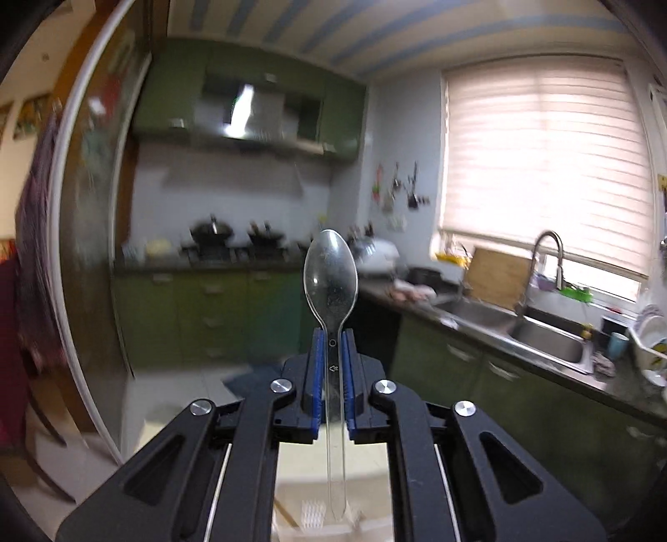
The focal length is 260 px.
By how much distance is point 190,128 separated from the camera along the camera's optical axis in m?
1.242

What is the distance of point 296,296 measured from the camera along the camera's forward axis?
1771mm

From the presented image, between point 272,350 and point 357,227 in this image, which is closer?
point 272,350

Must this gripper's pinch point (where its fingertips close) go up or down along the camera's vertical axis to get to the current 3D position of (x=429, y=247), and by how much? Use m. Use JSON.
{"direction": "up", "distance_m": 0.203}

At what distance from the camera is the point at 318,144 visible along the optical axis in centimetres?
175.8

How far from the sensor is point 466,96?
122.5 centimetres

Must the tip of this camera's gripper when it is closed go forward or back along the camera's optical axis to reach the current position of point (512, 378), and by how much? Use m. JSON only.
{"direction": "forward", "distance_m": 0.486}

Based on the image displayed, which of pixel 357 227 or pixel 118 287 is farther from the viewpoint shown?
pixel 357 227

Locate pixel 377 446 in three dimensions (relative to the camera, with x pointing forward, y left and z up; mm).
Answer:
(399, -88, -326)

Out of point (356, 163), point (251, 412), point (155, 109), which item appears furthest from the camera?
point (356, 163)

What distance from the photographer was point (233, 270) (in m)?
1.497

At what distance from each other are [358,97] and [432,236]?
1.372 meters

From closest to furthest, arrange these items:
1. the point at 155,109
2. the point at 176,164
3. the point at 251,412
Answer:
the point at 251,412 < the point at 155,109 < the point at 176,164

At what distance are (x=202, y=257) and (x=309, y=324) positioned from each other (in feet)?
2.811

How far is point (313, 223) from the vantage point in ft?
7.640

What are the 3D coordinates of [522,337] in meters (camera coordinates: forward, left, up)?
(0.748, -0.721, -0.239)

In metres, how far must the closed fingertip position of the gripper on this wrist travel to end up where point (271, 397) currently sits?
0.060

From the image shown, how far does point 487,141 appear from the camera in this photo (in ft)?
3.876

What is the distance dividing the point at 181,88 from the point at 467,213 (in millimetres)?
2000

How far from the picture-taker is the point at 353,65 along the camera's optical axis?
5.172 ft

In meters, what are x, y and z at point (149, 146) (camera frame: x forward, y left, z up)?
(1.404, 1.381, 0.963)

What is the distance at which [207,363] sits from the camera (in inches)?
60.49

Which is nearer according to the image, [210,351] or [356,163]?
[210,351]

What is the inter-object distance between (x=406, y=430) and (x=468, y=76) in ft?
6.517

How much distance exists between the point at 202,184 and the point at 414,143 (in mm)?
1614

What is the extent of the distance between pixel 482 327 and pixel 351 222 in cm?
145.6

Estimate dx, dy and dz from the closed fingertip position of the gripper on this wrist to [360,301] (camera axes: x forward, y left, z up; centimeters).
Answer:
(113.9, -14.8, -10.5)
